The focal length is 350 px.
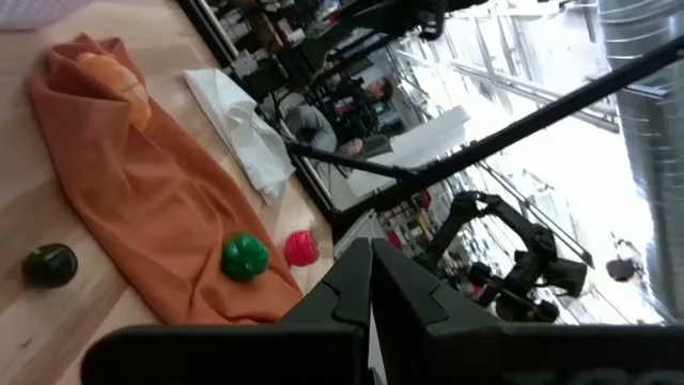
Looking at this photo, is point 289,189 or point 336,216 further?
point 336,216

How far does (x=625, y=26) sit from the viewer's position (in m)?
2.253

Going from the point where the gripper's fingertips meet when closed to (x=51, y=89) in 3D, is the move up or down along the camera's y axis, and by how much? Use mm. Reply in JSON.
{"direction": "up", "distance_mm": 101}

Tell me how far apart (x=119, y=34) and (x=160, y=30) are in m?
0.137

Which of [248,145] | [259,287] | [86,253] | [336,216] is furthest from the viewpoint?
[336,216]

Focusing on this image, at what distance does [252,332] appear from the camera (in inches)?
1.35

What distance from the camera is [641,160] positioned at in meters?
2.558

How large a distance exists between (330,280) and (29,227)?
0.226 meters

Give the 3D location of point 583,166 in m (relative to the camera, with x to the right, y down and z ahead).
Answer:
(2.480, -0.305, 3.559)

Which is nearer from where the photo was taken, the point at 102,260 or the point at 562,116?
the point at 102,260

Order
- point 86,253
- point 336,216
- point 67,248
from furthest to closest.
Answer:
point 336,216, point 86,253, point 67,248

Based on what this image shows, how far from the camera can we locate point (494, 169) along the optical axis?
440.5cm

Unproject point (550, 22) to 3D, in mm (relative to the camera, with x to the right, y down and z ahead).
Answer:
(2064, -1723, 3416)

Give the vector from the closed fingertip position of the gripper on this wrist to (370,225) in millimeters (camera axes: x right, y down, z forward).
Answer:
(57, 56, 781)

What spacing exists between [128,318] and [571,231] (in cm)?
481.2

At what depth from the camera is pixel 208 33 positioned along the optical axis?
700 millimetres

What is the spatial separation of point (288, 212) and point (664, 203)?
10.569 feet

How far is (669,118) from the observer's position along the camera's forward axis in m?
2.283

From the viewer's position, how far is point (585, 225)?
12.657 ft

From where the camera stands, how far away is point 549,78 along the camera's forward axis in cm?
366.5

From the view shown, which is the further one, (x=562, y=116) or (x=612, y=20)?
(x=612, y=20)

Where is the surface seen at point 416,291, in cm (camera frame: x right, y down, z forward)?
(1.5, 1.9, 7.0)

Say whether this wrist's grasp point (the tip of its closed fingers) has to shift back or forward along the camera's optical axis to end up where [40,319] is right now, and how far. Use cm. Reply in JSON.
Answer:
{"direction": "forward", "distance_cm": 7.4}

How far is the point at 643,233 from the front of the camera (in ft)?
9.321

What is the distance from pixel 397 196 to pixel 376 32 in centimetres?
41.1

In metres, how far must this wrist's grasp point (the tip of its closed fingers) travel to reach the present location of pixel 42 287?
0.199

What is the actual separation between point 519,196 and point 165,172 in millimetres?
4612
